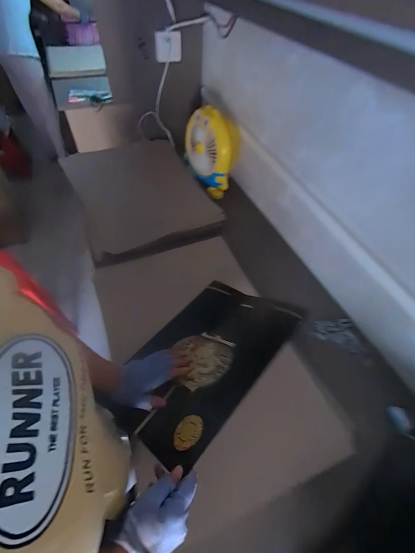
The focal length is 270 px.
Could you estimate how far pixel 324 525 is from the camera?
473 millimetres

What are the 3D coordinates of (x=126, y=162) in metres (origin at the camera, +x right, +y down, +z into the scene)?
(-0.407, -0.576, 1.358)

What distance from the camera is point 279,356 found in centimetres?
62.4

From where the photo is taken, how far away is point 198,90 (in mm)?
1114

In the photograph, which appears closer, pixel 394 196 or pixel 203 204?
pixel 394 196

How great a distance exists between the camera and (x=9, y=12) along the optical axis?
6.101 ft

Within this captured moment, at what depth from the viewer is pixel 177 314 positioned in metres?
0.671

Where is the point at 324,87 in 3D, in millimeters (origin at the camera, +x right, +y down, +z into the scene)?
(273, -442, 629)

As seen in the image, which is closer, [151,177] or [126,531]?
[126,531]

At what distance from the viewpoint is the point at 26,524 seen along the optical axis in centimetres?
16.5

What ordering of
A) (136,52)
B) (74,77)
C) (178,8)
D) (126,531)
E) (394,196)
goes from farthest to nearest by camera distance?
(74,77) → (136,52) → (178,8) → (394,196) → (126,531)

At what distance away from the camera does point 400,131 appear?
19.44 inches

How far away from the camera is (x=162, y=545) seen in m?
0.319

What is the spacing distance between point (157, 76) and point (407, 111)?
0.997 m

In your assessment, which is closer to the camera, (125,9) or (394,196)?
(394,196)

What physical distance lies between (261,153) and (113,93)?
118.8 centimetres

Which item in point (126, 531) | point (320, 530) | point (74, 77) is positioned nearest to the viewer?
point (126, 531)

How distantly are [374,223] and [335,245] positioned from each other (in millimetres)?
121

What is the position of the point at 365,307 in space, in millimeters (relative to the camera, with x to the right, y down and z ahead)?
(394, 77, 675)

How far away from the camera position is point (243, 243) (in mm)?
840

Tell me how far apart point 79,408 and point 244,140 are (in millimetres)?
984

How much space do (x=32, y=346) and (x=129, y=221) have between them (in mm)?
1377

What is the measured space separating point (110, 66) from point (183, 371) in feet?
5.850
